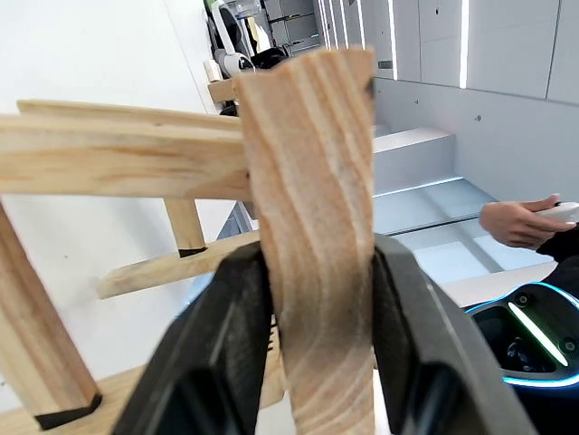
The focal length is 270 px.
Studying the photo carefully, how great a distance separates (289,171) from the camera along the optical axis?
69mm

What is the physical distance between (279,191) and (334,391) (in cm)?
6.6

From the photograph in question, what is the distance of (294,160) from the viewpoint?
0.069 metres

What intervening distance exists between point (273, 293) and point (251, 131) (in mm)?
43

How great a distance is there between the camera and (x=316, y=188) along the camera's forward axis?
70 millimetres

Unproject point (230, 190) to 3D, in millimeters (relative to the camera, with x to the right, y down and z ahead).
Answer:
(-24, -14, 91)

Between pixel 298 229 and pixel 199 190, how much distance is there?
40mm

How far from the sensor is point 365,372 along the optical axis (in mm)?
85

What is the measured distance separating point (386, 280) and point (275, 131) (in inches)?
1.79

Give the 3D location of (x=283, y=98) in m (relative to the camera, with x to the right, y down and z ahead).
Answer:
(-0.004, -0.033, 0.067)

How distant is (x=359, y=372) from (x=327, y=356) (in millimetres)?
12

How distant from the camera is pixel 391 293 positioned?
0.204ft

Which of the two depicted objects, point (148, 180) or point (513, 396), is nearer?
point (513, 396)

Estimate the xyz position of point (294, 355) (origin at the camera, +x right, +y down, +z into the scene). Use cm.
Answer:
(-0.2, 3.7, 8.3)

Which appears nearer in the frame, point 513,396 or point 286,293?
point 513,396

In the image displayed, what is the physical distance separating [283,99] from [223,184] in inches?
1.41

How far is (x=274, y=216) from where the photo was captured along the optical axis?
0.231 ft

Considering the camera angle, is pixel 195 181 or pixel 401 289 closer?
pixel 401 289

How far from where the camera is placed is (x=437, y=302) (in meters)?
0.060

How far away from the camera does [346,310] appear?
77 mm

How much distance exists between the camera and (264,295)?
0.255 feet
